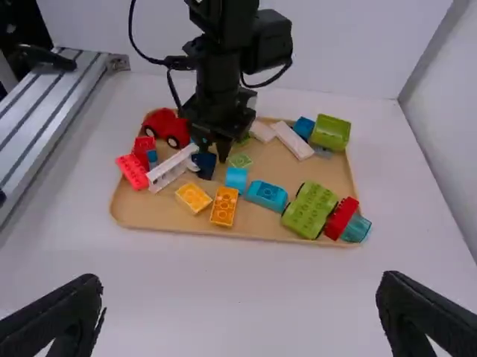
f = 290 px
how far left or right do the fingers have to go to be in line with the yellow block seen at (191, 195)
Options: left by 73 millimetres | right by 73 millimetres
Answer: left by 73 millimetres
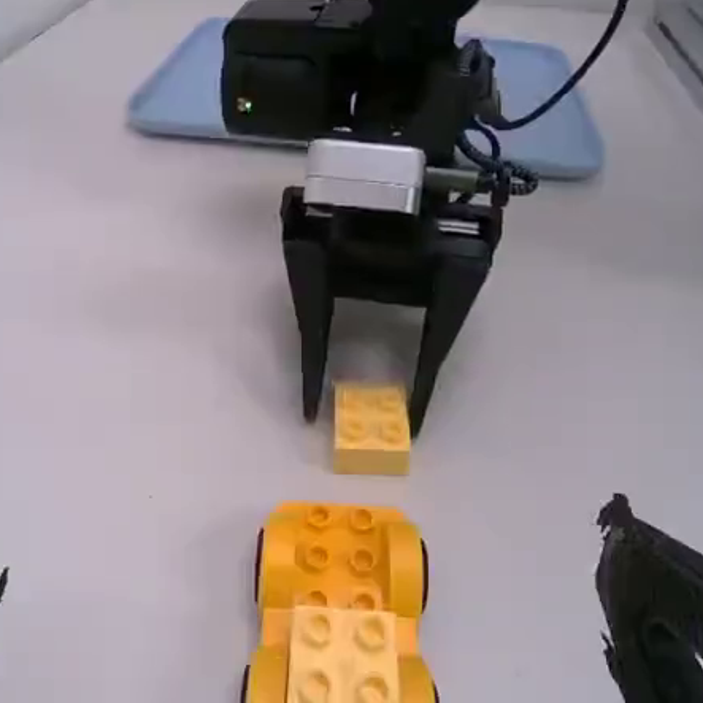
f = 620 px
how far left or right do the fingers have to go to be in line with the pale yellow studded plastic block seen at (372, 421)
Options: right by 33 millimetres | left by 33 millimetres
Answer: right by 33 millimetres
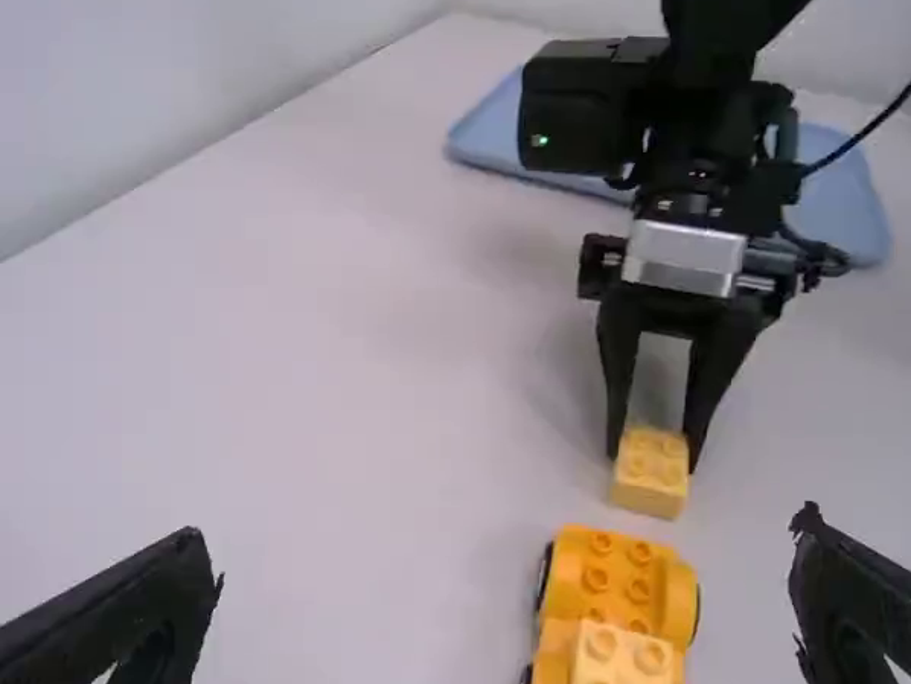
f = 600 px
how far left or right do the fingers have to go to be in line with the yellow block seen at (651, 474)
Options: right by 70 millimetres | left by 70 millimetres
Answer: right by 70 millimetres
